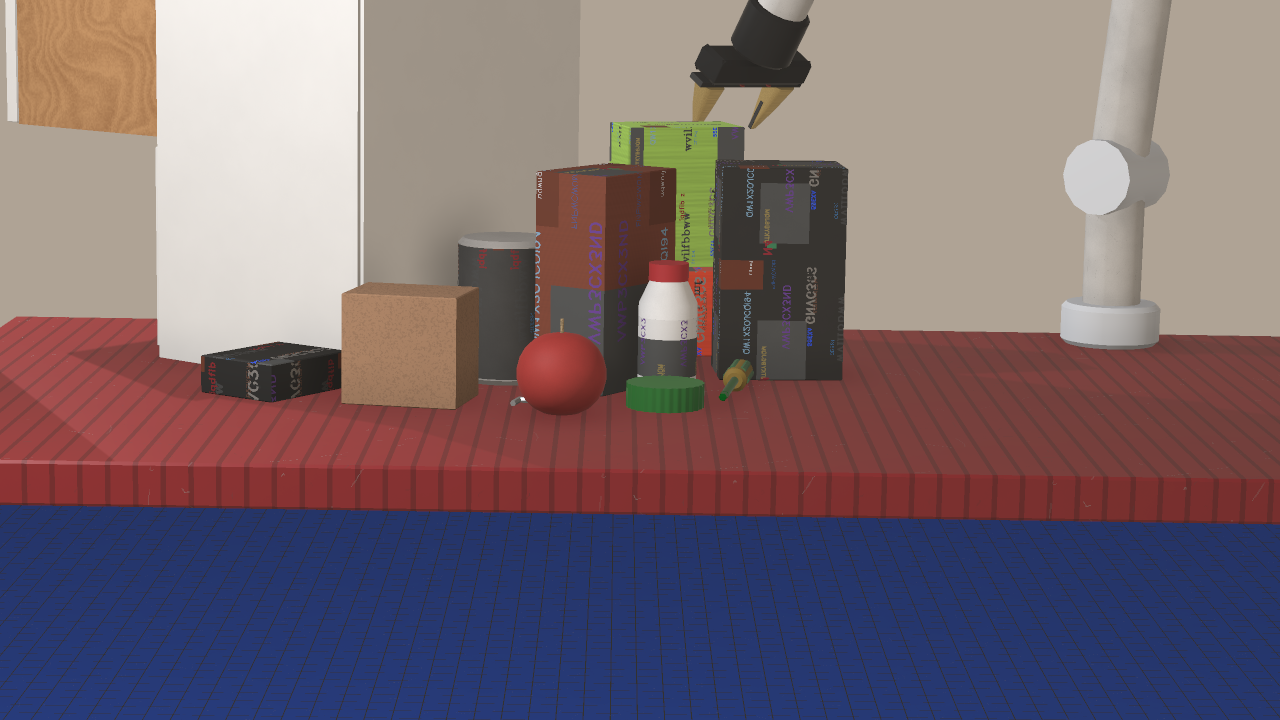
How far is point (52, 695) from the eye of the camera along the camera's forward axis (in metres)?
4.197

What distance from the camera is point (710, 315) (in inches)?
88.76

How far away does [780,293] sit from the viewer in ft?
7.020

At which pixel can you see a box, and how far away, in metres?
(409, 345), 2.000 metres

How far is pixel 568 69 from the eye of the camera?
2.233 meters

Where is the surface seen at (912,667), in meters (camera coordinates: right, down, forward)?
(0.436, 0.492, 4.435)

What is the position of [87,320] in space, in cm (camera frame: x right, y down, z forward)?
(-47.8, -3.4, 239.5)

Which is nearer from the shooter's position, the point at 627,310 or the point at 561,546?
the point at 627,310

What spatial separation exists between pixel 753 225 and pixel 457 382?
28.0cm

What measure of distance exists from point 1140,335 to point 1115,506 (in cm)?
55.0

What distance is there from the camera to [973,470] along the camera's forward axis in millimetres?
1817

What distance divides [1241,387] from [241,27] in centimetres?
82.1

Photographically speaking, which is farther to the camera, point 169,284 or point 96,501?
point 169,284

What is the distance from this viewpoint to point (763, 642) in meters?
4.570

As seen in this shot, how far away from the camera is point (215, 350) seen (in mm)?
2170

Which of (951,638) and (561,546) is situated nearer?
(951,638)

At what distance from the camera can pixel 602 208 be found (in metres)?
2.045

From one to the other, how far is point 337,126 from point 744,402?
1.201 ft
